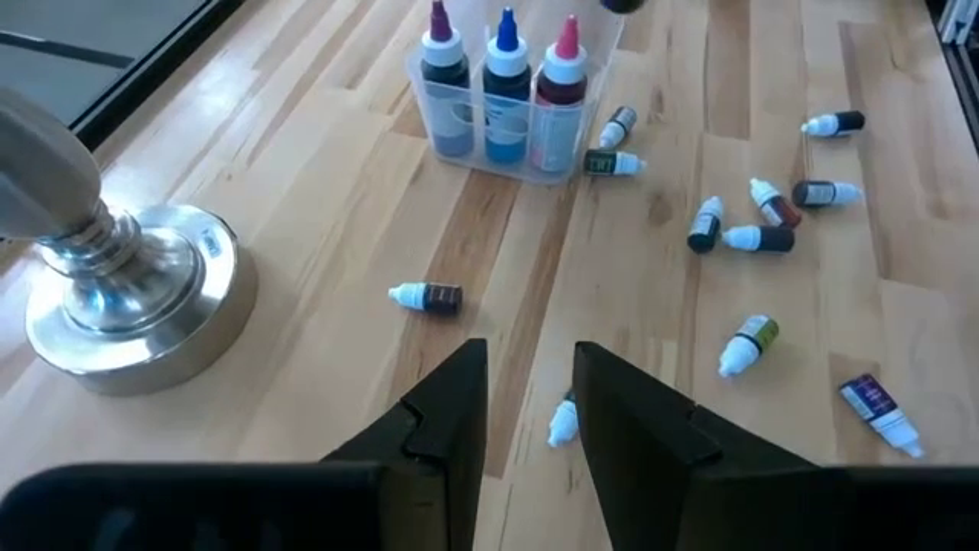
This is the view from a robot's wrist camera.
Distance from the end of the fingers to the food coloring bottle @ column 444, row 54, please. The gap is 0.278 m.
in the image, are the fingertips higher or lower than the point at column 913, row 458 In the image, the fingertips appear higher than the point at column 913, row 458.
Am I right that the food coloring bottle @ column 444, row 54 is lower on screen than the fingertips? No.
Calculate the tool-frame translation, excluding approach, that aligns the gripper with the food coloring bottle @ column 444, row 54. You'd move 0.044 m to the left and 0.084 m up.
